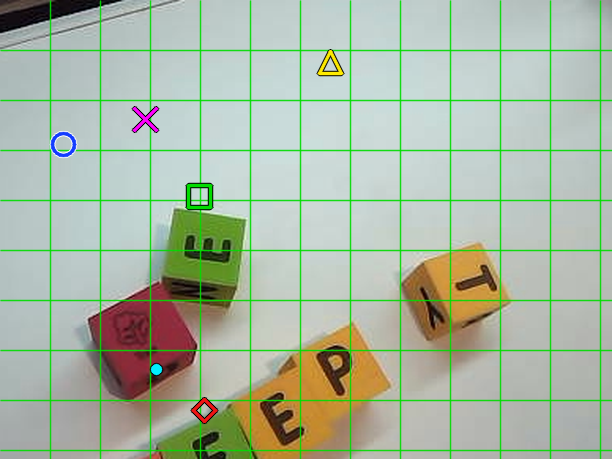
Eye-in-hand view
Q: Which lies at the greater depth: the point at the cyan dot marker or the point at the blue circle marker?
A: point at the blue circle marker
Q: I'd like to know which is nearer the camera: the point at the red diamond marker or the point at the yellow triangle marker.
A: point at the red diamond marker
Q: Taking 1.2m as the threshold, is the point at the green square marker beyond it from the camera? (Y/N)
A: N
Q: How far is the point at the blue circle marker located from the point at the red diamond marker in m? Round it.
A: 0.23
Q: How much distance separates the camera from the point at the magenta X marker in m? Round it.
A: 0.57
